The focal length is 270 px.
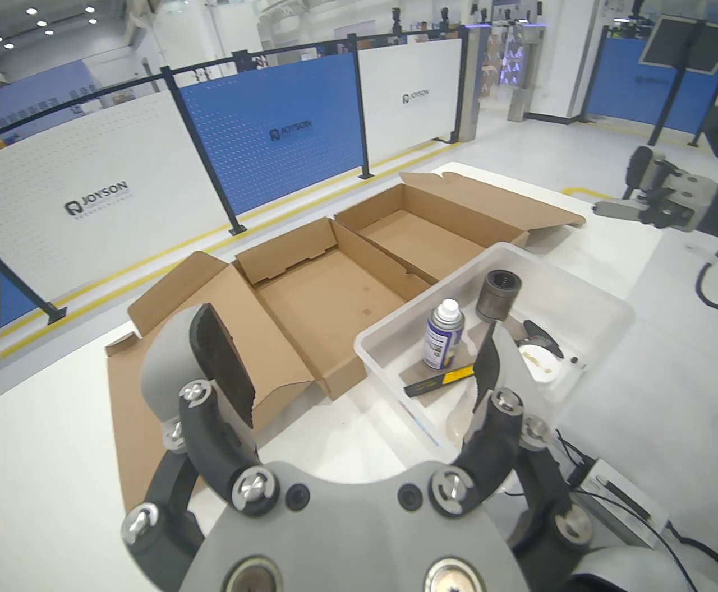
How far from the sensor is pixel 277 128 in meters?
2.12

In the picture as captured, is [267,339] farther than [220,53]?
No

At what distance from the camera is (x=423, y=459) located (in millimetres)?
310

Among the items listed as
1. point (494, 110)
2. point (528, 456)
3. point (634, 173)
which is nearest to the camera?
point (528, 456)

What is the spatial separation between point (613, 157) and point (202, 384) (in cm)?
396.7

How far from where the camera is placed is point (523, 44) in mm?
3141

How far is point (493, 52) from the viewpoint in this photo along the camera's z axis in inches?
136.04

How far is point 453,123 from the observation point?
317.4 centimetres

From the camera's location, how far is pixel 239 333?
39.3 centimetres

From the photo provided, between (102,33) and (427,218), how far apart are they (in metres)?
4.01

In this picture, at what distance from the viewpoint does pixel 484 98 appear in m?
3.88

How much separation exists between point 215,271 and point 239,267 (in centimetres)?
4.3

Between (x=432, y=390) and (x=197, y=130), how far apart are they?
234.0 cm

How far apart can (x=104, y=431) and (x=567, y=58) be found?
5118 millimetres

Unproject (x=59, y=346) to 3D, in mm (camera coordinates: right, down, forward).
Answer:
(-1991, 257, 1677)

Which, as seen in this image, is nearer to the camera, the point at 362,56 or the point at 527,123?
the point at 362,56

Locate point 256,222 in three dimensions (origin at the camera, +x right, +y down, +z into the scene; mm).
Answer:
(-889, -770, 2408)

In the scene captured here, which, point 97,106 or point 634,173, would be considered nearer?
point 634,173

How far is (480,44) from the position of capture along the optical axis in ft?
8.79

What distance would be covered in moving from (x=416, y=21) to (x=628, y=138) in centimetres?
308.2

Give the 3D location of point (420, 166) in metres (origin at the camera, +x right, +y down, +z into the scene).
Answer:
(0.705, -1.509, 2.819)

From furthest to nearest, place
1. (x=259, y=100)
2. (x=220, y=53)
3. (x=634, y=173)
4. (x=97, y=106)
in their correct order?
(x=220, y=53), (x=259, y=100), (x=97, y=106), (x=634, y=173)

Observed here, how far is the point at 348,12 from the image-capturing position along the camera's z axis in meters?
2.58
